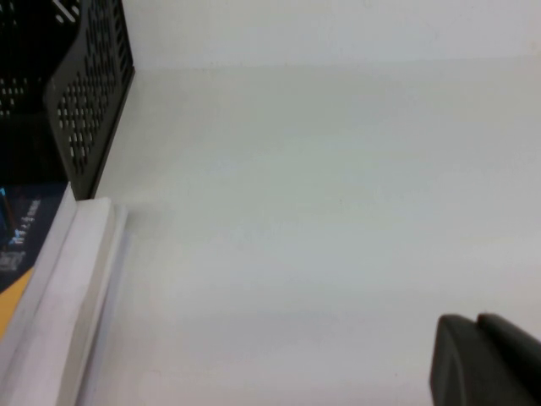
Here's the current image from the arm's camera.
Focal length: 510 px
Out of the spot at (377,81) and the spot at (103,238), which is closer in?
The spot at (103,238).
From this vantage point, how far off is the spot at (456,335) (centimetres)?
10.4 cm.
Quick one: depth of the spot at (496,63) (centimetres)?
56.9 cm.
From the viewpoint of this shot, is the spot at (101,260) under 60 cm away?
Yes.
Not the pixel distance, the real one: how far is the spot at (377,81) from the spot at (101,260) (centimetres)?
35.4 cm.
How much distance separates the camera from the spot at (293,345) (centimetres)?
28.6 cm.
Does the spot at (515,247) sit beyond the 70 cm mark from the camera?
No.
Between the spot at (496,63) and the spot at (515,247), what's the distance (centimetres)?
30.4 cm.
